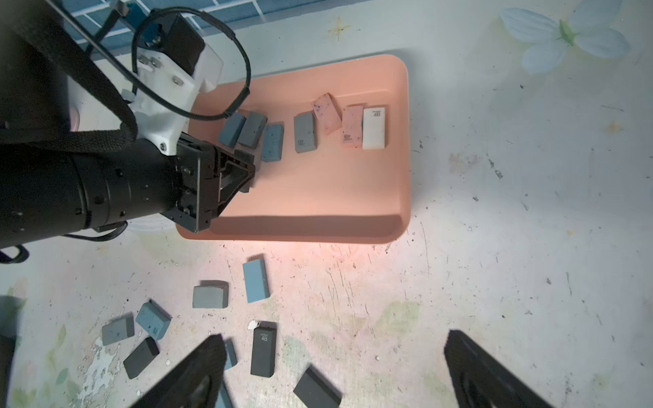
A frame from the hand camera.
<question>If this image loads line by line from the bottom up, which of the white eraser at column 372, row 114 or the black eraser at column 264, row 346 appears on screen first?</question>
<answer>the black eraser</answer>
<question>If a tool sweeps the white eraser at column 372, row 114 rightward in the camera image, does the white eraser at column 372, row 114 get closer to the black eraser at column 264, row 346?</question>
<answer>no</answer>
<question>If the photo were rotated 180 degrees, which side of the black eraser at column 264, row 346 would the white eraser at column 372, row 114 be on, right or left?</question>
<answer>left</answer>
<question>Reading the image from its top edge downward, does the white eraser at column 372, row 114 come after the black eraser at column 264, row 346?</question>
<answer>no</answer>
